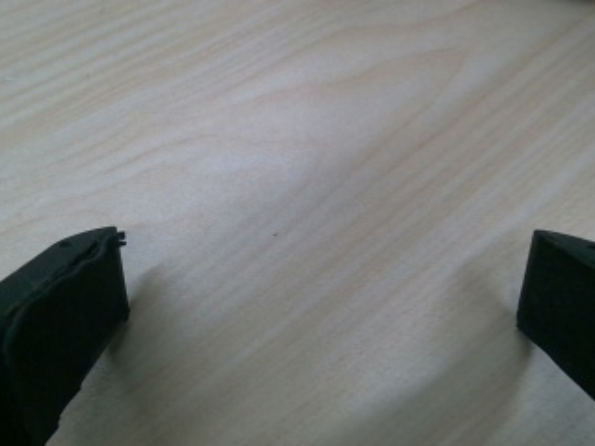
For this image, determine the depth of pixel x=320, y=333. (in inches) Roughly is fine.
Around 4 inches.
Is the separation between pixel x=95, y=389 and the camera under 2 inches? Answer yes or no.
no
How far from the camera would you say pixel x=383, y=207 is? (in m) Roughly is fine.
Its depth is about 0.11 metres.
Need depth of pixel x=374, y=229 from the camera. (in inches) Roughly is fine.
Approximately 4 inches.
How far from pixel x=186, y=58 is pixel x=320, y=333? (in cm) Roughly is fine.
Around 9 centimetres.
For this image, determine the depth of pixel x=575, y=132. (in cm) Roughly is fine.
I'd estimate 12 centimetres.
